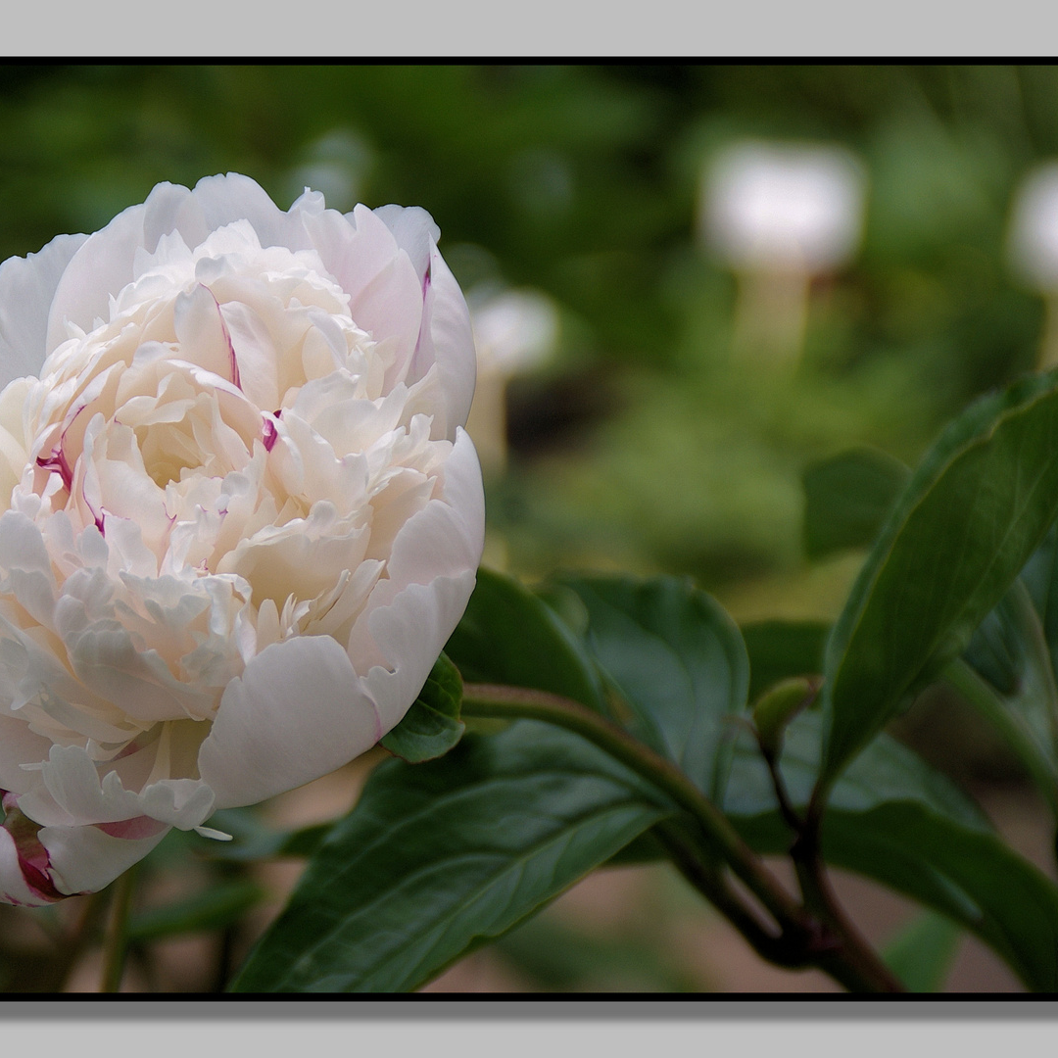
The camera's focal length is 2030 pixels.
distance from the green stem seen at x=713, y=827 to the cluster of white petals seen at x=170, y=522:
14.8 cm.
depth at the green leaf seen at x=970, y=532:
46.5 cm.
the pink-tinged petal seen at x=446, y=348 distance from lens:
42.4 cm.
sensor-to-green stem seen at x=713, y=827 distance:
47.1 cm.
farther from lens, the surface at x=871, y=622 or the surface at x=158, y=647:
The surface at x=871, y=622.
